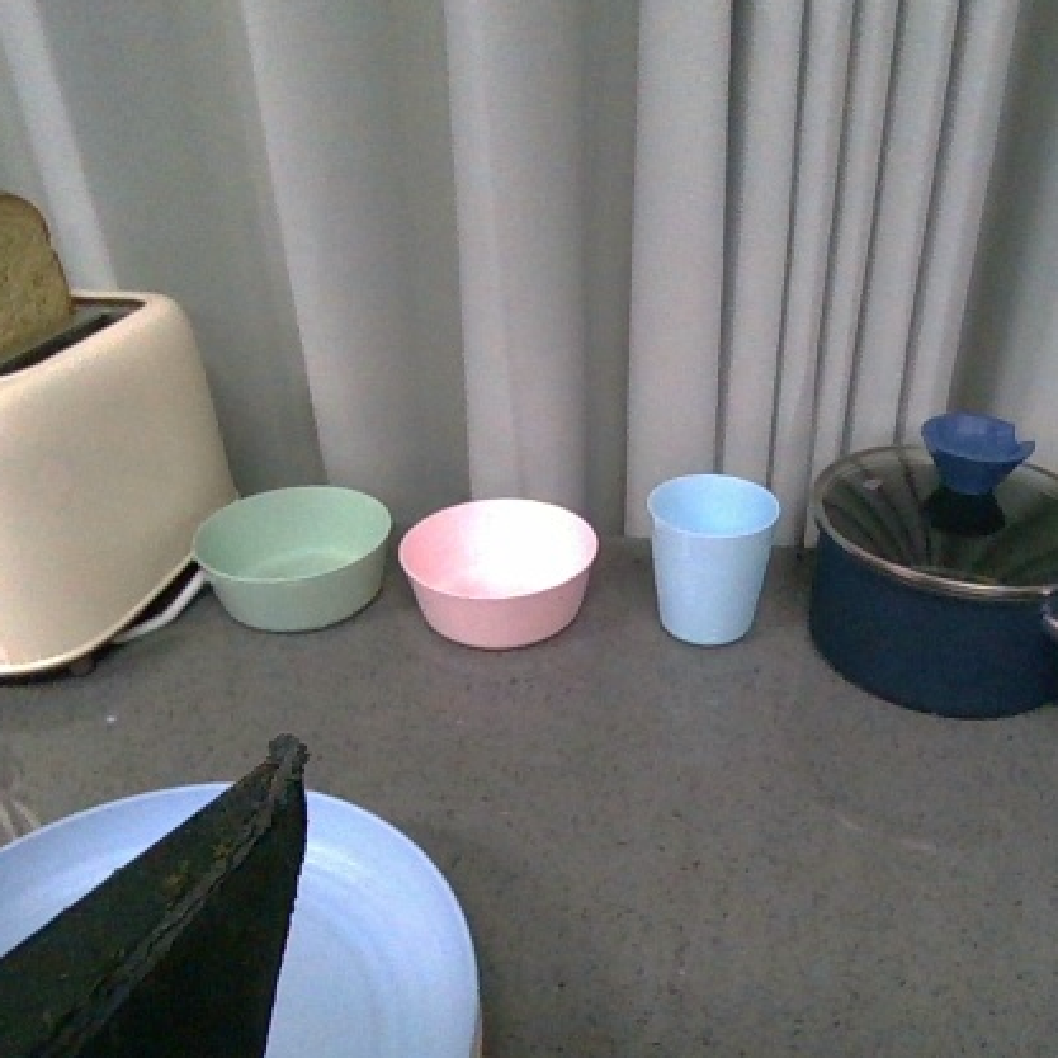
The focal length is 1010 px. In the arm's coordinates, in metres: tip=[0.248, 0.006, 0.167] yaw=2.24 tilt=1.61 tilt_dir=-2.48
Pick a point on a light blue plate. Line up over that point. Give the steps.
Light blue plate: at (374, 1023)
Going straight down, the gripper lands: below the image
Offset right in the image ≈ -0.106 m
Offset up in the image ≈ 0.167 m
Image right, in the arm's axes = (cos(yaw), sin(yaw)) = (cos(2.24), sin(2.24)) = (-0.620, 0.784)
Image up, in the arm's axes = (-sin(yaw), cos(yaw)) = (-0.784, -0.620)
Move = offset right · image right + offset up · image up = -0.106 · (-0.620, 0.784) + 0.167 · (-0.784, -0.620) = (-0.065, -0.187) m
Goal = tip + move = (0.248, 0.006) + (-0.065, -0.187) = (0.183, -0.181) m
Distance to move = √((-0.065)² + (-0.187)²) = 0.198 m
Already lined up (within 0.02 m)? 0.198 ≥ 0.02, so no
